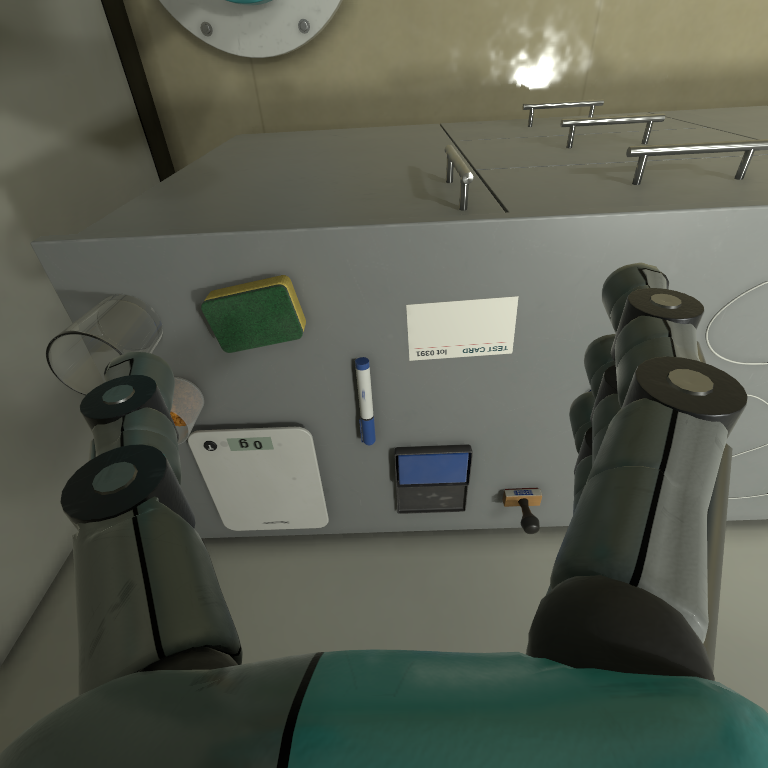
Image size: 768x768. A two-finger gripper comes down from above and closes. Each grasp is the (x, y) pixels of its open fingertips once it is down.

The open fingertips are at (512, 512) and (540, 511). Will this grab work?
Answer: Yes

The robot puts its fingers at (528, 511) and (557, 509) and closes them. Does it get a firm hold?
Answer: No

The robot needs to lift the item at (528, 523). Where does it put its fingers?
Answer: [[509, 517], [545, 509]]

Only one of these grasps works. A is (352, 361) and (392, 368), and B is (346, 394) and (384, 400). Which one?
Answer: B

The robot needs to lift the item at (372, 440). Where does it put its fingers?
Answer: [[351, 401], [380, 400]]

